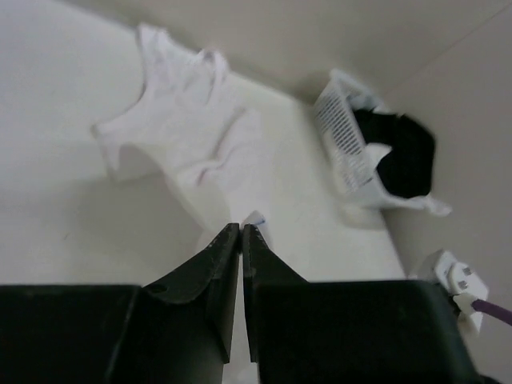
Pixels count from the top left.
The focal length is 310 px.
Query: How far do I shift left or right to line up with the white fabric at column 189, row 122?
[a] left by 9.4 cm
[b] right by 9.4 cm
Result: [a]
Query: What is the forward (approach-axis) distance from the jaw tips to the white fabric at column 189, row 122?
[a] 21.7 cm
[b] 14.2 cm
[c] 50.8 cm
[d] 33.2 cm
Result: [d]
